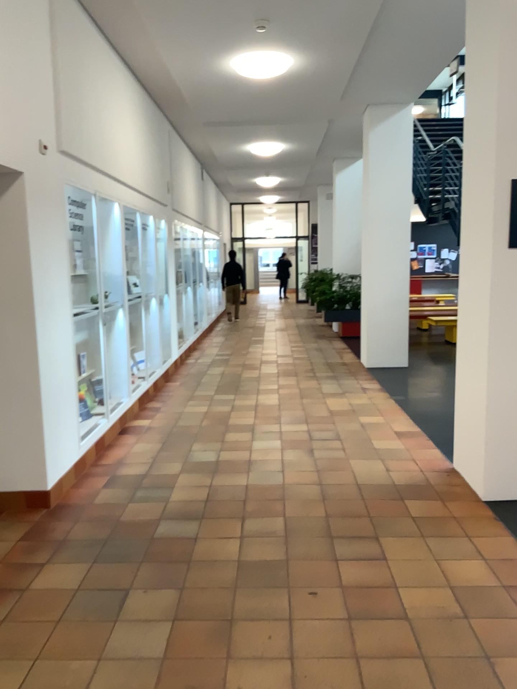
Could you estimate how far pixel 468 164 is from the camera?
12.0 ft

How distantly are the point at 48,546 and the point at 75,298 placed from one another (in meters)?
1.93

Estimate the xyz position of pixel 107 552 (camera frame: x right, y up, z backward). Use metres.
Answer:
(-0.80, -1.14, -3.07)

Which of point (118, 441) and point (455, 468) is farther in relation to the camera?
point (118, 441)

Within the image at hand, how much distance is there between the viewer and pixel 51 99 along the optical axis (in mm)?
3734

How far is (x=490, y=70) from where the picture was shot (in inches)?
134

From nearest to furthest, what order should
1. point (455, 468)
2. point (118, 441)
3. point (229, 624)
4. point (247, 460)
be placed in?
point (229, 624), point (455, 468), point (247, 460), point (118, 441)

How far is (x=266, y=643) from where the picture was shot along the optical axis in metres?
2.32

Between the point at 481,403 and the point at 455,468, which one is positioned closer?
the point at 481,403

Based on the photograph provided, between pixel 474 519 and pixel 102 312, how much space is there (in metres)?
3.25

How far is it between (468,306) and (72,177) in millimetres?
2881

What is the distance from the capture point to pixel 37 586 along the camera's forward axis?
9.03 feet

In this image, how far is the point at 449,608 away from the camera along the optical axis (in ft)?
8.28

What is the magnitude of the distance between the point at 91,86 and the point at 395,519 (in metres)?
3.81

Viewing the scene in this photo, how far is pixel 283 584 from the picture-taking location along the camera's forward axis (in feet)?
8.98

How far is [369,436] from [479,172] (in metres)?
2.32

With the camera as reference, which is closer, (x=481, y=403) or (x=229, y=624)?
(x=229, y=624)

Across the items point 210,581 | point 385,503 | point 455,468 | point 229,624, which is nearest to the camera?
point 229,624

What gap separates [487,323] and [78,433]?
118 inches

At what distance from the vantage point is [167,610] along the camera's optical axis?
255 cm

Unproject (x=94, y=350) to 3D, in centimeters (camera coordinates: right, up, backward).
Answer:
(-134, -11, -475)

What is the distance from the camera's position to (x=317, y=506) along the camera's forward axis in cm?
358

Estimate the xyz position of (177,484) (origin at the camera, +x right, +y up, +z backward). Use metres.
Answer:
(-0.55, -1.01, -3.96)
